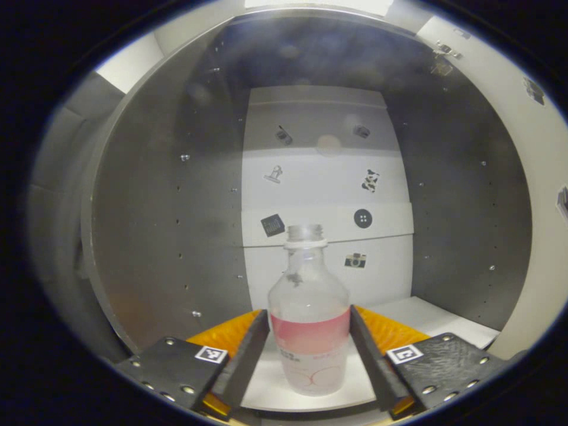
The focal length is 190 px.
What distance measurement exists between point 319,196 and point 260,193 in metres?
0.12

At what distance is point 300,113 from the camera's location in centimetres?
40.7

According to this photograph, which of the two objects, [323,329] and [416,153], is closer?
[323,329]

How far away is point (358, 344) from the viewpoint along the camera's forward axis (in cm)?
8.9

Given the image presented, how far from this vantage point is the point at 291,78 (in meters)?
0.39

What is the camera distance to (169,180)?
142 millimetres

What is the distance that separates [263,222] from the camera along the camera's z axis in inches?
14.50

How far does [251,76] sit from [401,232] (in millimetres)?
576

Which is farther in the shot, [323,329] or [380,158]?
[380,158]

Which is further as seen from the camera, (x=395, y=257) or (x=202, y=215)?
(x=395, y=257)

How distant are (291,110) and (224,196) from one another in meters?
0.31

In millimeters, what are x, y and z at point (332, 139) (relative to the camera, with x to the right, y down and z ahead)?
(106, -192, 391)

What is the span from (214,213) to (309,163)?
237mm

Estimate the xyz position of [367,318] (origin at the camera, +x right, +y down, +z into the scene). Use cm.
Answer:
(5.6, 8.5, 10.4)

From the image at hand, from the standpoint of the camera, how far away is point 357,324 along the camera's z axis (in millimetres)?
102

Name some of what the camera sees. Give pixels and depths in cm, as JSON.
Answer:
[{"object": "bottle", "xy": [309, 313], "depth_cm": 10.4}, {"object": "open cabinet", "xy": [167, 196], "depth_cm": 13.9}]

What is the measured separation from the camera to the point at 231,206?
311mm

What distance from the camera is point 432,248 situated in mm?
278
